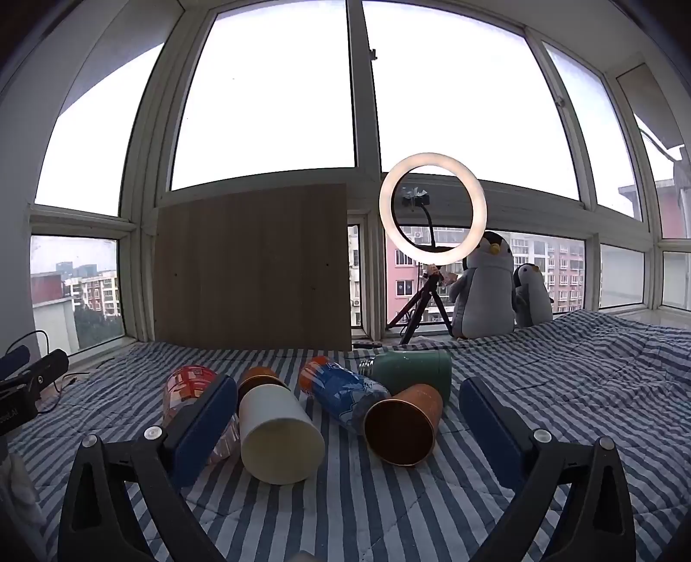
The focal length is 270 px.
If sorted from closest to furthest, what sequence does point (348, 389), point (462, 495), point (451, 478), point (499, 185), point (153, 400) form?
point (462, 495)
point (451, 478)
point (348, 389)
point (153, 400)
point (499, 185)

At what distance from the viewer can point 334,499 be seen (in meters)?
0.179

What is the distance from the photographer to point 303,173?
0.647 metres

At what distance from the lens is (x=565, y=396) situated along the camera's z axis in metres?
0.278

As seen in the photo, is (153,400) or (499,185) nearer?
(153,400)

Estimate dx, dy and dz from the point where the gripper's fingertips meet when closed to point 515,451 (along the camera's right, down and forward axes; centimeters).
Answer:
(4.7, 0.6, -7.4)

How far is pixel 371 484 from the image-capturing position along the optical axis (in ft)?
0.650

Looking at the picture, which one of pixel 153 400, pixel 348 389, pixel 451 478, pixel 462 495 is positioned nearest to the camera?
pixel 462 495

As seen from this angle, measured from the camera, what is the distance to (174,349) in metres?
0.548

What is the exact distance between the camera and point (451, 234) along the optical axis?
0.652 m

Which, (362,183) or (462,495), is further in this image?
(362,183)

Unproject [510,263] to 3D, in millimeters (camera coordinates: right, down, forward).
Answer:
(443, -99, 617)

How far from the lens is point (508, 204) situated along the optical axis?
66.3 cm

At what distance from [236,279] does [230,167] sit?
0.348 metres

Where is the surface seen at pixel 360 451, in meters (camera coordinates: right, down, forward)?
(0.015, 0.160, 0.248)

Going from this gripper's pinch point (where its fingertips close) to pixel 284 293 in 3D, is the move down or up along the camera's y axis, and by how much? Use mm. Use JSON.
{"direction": "up", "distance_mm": 52}

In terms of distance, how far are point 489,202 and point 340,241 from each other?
456 millimetres

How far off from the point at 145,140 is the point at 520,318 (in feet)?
4.297

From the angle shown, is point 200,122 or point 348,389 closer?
point 348,389

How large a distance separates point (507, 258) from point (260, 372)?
0.645 meters

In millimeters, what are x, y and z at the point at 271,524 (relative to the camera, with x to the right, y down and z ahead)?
(-58, 175, 148)

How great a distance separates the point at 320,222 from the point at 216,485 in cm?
56.4

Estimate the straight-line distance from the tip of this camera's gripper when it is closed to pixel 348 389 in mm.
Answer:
167

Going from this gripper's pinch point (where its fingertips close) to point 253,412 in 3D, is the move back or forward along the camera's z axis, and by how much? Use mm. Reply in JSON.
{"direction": "forward", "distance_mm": 88}

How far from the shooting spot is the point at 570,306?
2.563ft

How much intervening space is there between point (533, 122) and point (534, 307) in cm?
74.0

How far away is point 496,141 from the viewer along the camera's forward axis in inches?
26.68
